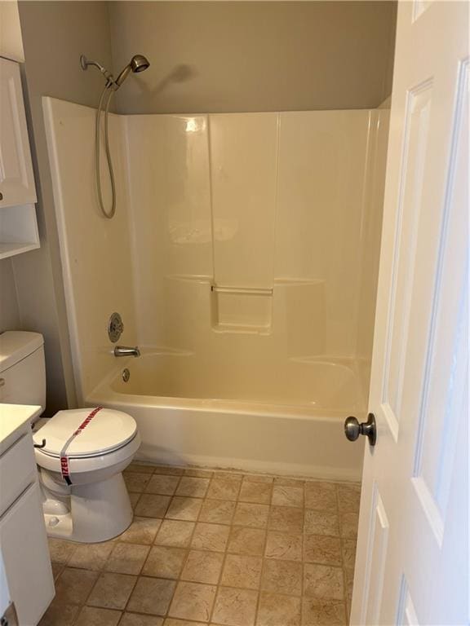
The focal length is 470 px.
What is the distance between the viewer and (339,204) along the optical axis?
265 centimetres

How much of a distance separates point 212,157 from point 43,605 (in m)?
2.23

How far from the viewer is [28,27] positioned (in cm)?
185

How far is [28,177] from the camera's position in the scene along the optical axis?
1.89 meters

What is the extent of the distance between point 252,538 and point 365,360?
3.47ft

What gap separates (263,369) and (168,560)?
52.2 inches

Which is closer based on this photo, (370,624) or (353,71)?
(370,624)

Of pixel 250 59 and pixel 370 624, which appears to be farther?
pixel 250 59

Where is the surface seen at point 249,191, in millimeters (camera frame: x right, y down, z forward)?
(82, -696, 2727)

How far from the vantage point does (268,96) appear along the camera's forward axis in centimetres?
262

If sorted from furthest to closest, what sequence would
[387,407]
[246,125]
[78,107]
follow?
[246,125]
[78,107]
[387,407]

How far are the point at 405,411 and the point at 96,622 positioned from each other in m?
1.41

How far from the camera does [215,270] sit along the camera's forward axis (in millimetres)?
2900

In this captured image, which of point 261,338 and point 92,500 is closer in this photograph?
point 92,500

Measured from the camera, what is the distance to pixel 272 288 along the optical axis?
9.32ft

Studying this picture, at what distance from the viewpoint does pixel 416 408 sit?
744 mm

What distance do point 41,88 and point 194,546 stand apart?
6.48ft

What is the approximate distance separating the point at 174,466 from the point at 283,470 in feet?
1.83

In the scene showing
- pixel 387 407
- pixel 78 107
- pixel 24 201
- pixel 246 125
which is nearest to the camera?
pixel 387 407

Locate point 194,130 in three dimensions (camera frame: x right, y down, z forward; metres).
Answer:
(-0.23, -1.03, 2.67)

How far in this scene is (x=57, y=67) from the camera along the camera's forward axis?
2049 mm

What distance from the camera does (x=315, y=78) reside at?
2551mm

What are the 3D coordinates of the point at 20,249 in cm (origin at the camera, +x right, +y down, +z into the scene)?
(-86, -25, 190)
